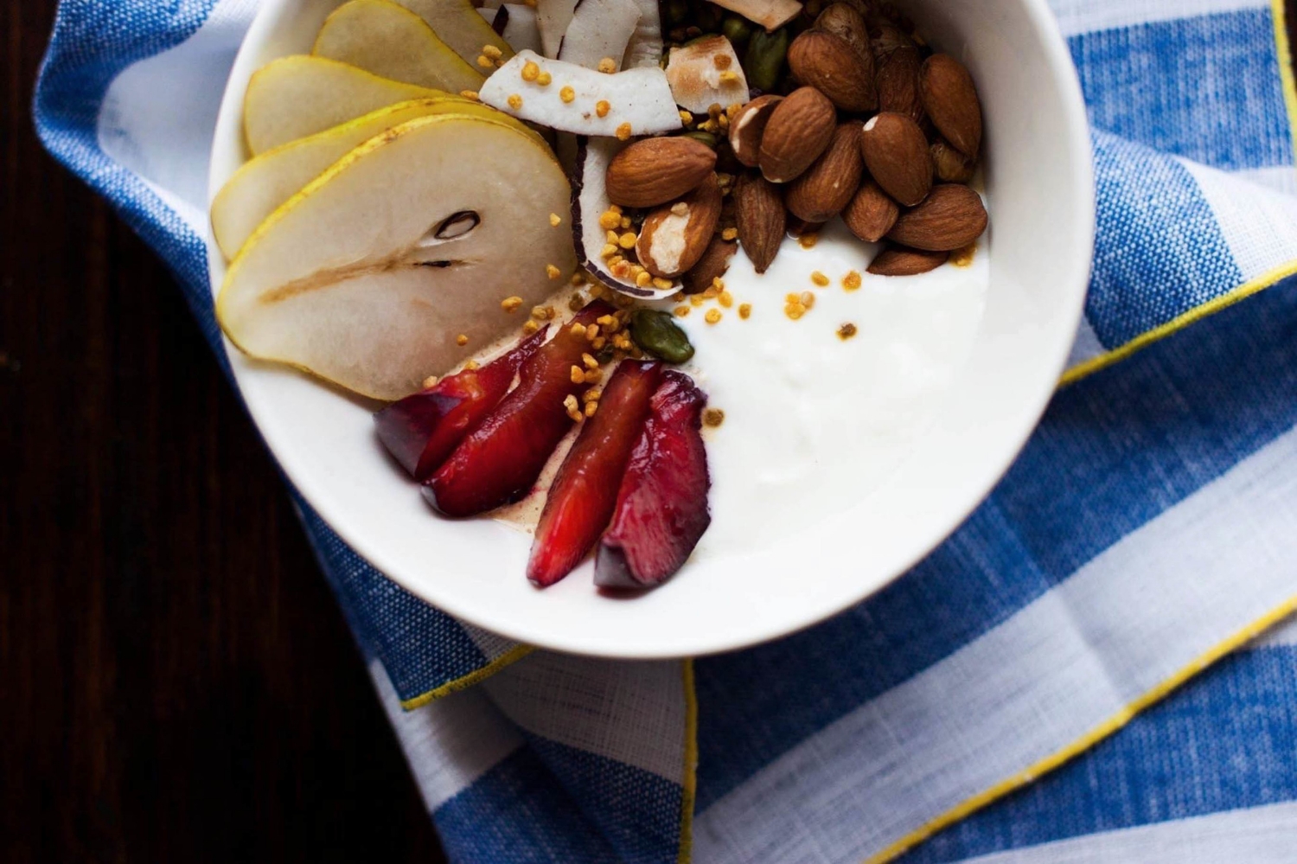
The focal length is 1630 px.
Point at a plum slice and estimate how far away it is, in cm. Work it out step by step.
Position in the image: (591, 475)
Edge pixels: (539, 584), (643, 363)
Size in pixels = √((643 − 539)² + (584 − 363)²) = 244 px
Physical size ≈ 4.8 cm
Depth = focal length × physical size ÷ size in pixels = 1630 × 4.8 ÷ 244 = 32.1 cm
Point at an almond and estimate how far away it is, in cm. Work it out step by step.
Position in the image: (658, 170)
Edge pixels: (609, 186), (715, 153)
Size in pixels = √((715 − 609)² + (186 − 153)²) = 111 px
Physical size ≈ 2.2 cm
Depth = focal length × physical size ÷ size in pixels = 1630 × 2.2 ÷ 111 = 32.3 cm
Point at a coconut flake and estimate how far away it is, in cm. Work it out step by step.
Position in the image: (588, 90)
Edge pixels: (482, 87), (679, 111)
Size in pixels = √((679 − 482)² + (111 − 87)²) = 198 px
Physical size ≈ 4.0 cm
Depth = focal length × physical size ÷ size in pixels = 1630 × 4.0 ÷ 198 = 32.9 cm
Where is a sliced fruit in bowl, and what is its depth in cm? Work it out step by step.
Position in the image: (401, 254)
Edge pixels: (235, 342), (562, 171)
Size in pixels = √((562 − 235)² + (342 − 171)²) = 369 px
Physical size ≈ 7.2 cm
Depth = focal length × physical size ÷ size in pixels = 1630 × 7.2 ÷ 369 = 31.8 cm
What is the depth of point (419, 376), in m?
0.328
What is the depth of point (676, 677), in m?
0.371
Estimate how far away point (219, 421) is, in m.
0.407
